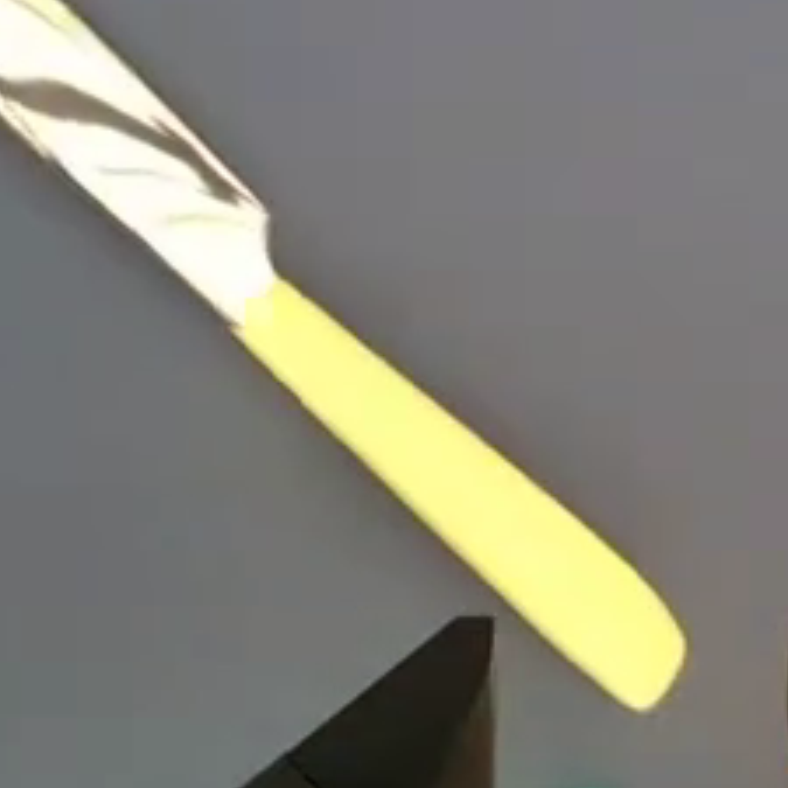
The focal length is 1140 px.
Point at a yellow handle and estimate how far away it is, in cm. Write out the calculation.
Position in the image: (513, 534)
Endpoints: (431, 525), (499, 454)
Apparent size = √((499 − 431)² + (525 − 454)²) = 98 px
True size ≈ 1.6 cm
Depth = focal length × true size / apparent size = 1140 × 1.6 / 98 = 18.6 cm
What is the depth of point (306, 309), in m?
0.16
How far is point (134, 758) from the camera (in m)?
0.18
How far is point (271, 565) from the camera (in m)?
0.18
